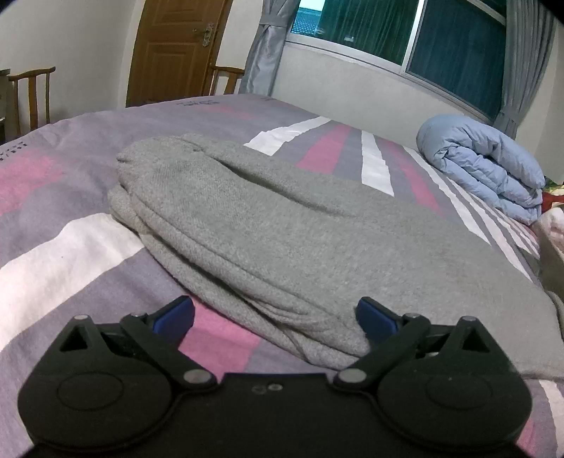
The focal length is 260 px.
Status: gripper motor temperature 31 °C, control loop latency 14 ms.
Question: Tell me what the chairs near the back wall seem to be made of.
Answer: They seem to be made of wood.

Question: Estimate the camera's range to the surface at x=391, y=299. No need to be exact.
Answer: 146 mm

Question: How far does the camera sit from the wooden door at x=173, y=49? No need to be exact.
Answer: 1456 mm

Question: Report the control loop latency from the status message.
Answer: The control loop latency is 14 ms.

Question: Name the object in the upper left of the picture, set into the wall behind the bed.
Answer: It is a brown door with a metal handle.

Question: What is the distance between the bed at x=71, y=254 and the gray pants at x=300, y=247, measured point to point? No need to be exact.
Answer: 148 mm

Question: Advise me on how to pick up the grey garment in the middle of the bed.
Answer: Pinch a fold and lift gently.

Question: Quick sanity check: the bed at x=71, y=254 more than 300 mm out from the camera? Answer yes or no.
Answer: no

